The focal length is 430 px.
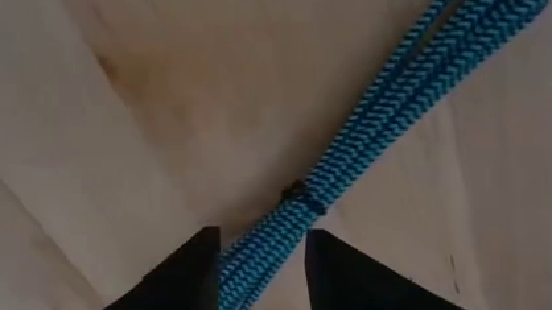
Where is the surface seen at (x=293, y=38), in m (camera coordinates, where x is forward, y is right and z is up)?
(0.127, 0.005, 0.034)

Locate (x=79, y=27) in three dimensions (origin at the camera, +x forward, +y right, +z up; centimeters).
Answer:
(11.2, -5.3, 3.4)

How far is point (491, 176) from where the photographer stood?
16.8 centimetres

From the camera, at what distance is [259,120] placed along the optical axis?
135 mm

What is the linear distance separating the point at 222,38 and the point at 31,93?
5.6 centimetres

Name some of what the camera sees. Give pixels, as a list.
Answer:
- teal cable (374,135)

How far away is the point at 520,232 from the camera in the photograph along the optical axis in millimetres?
185

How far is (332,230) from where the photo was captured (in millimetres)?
161

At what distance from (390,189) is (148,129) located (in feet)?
0.288

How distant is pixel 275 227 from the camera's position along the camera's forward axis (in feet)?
0.465

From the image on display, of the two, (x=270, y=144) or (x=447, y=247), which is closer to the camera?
(x=270, y=144)

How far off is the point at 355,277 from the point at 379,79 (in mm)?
74

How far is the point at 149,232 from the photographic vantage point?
143mm

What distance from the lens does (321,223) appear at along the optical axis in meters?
0.158

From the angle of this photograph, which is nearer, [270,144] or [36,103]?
[36,103]

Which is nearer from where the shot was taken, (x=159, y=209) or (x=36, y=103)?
(x=36, y=103)

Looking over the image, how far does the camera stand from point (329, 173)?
0.456 feet

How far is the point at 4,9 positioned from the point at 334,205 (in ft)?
0.388
